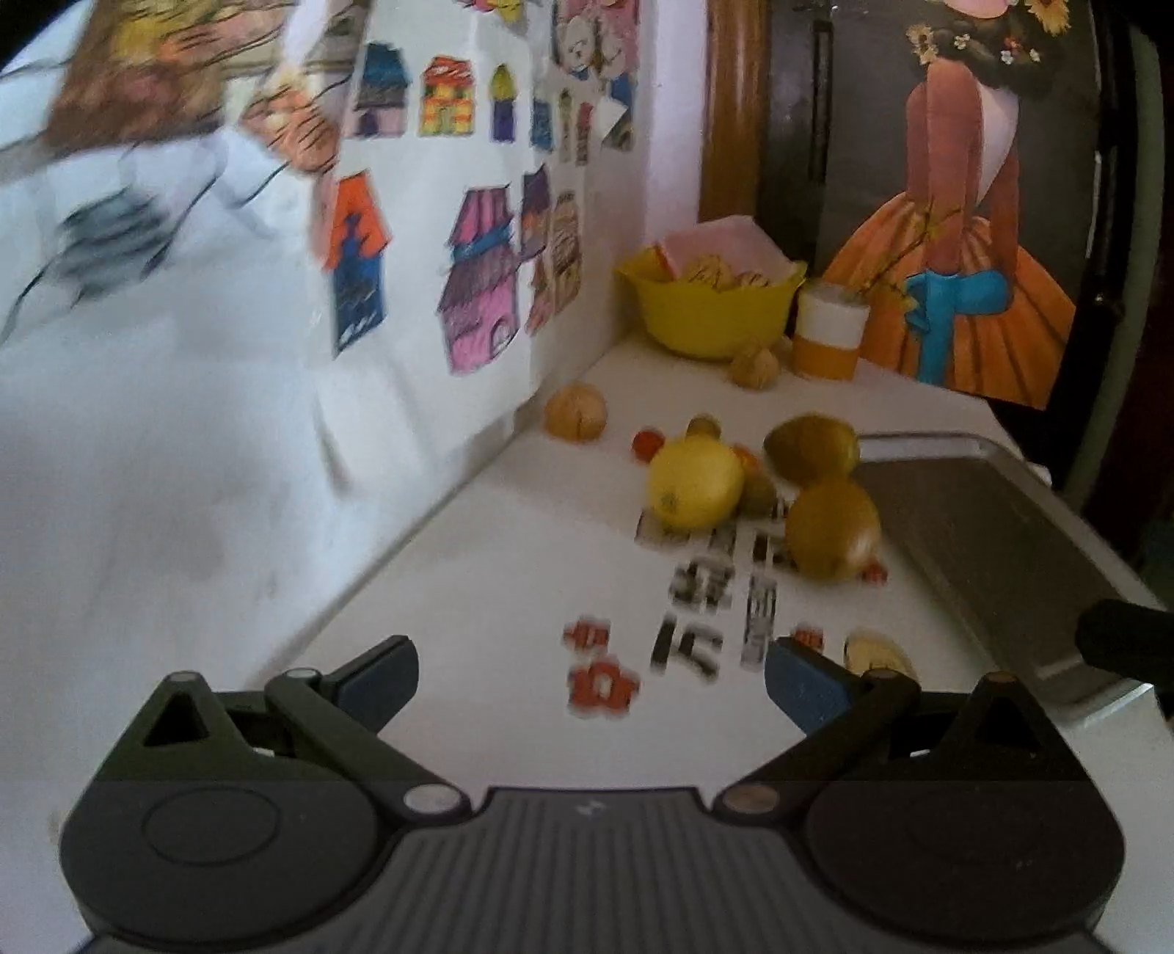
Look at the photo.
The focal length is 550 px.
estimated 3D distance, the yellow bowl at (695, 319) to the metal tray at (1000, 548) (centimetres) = 36.4
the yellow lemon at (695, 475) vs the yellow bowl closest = yellow lemon
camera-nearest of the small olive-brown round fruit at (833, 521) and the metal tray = small olive-brown round fruit
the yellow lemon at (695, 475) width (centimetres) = 5.7
